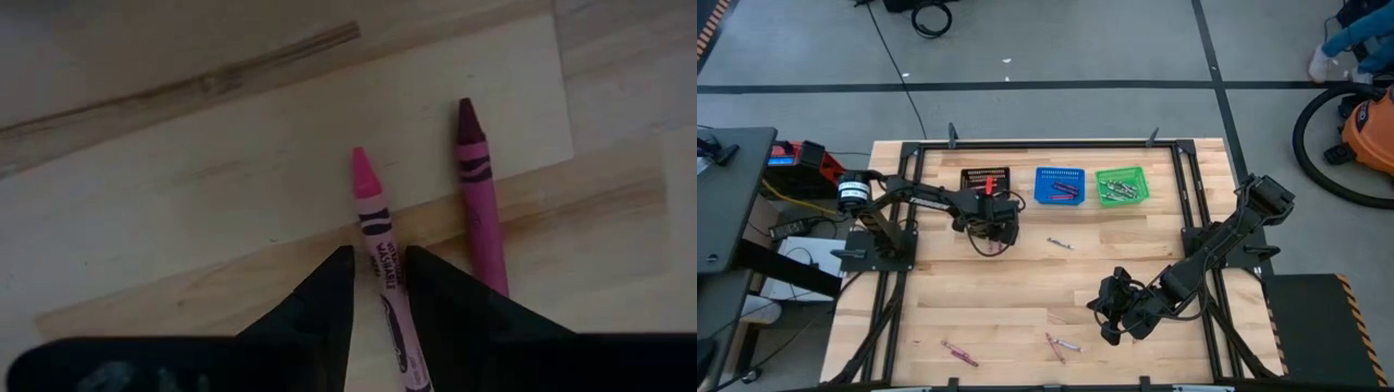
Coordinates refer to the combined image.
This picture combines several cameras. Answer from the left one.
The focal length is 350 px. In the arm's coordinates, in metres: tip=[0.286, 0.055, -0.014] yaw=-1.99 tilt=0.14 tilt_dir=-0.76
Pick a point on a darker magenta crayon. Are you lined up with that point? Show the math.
Darker magenta crayon: at (479, 201)
Going straight down, the gripper lands at: (383, 260)
Error right in the image ≈ 0.025 m
Error up in the image ≈ 0.021 m
Image right, in the arm's axes = (cos(yaw), sin(yaw)) = (cos(-1.99), sin(-1.99)) = (-0.407, -0.913)
Image up, in the arm's axes = (-sin(yaw), cos(yaw)) = (0.913, -0.407)
Move = error right × image right + error up × image up = 0.025 × (-0.407, -0.913) + 0.021 × (0.913, -0.407) = (0.009, -0.031) m
Goal = tip + move = (0.286, 0.055) + (0.009, -0.031) = (0.295, 0.024) m
Length of the move = √(0.009² + (-0.031)²) = 0.032 m
Lined up (within 0.02 m)? 0.032 ≥ 0.02, so no
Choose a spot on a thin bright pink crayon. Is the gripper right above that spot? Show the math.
Thin bright pink crayon: at (376, 251)
Going straight down, the gripper lands at: (383, 260)
Error right in the image ≈ -0.003 m
Error up in the image ≈ 0.006 m
Image right, in the arm's axes = (cos(yaw), sin(yaw)) = (cos(-1.99), sin(-1.99)) = (-0.407, -0.913)
Image up, in the arm's axes = (-sin(yaw), cos(yaw)) = (0.913, -0.407)
Move = error right × image right + error up × image up = -0.003 × (-0.407, -0.913) + 0.006 × (0.913, -0.407) = (0.007, 0.000) m
Goal = tip + move = (0.286, 0.055) + (0.007, 0.000) = (0.293, 0.055) m
Length of the move = √(0.007² + 0.000²) = 0.007 m
Lined up (within 0.02 m)? 0.007 < 0.02, so yes
